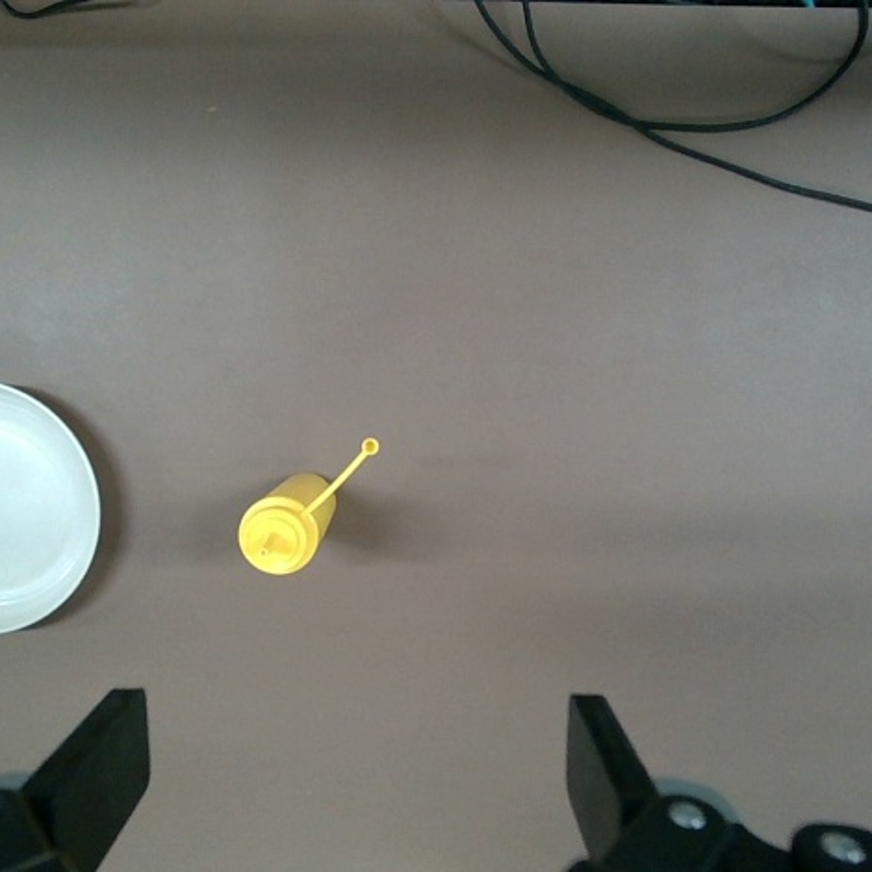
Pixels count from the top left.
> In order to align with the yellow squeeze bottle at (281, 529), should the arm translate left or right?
Left.
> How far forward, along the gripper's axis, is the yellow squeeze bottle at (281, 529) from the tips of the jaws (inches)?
10.4 inches.
